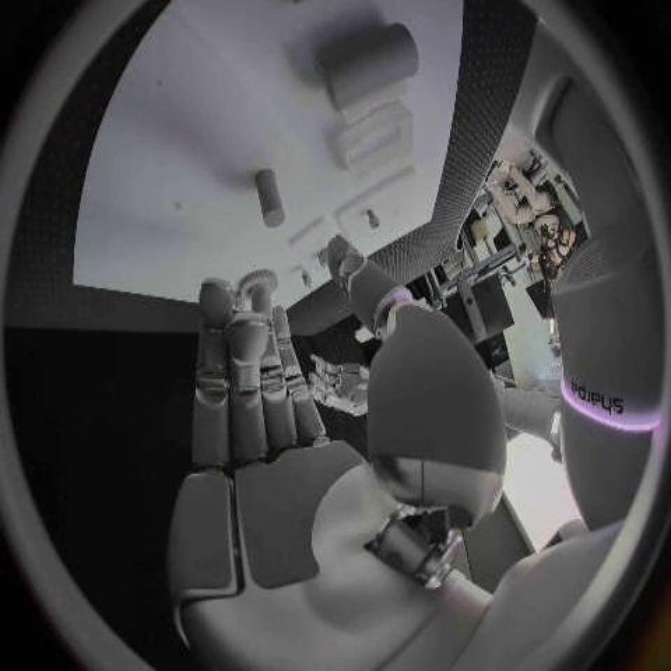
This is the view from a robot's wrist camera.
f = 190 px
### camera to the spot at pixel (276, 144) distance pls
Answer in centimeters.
11.3

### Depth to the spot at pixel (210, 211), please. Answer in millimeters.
133

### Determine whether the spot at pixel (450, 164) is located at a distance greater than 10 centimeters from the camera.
Yes

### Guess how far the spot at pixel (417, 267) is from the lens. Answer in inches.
23.0

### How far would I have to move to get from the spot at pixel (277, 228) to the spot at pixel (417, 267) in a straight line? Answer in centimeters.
53.0

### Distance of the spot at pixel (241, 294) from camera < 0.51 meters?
Yes

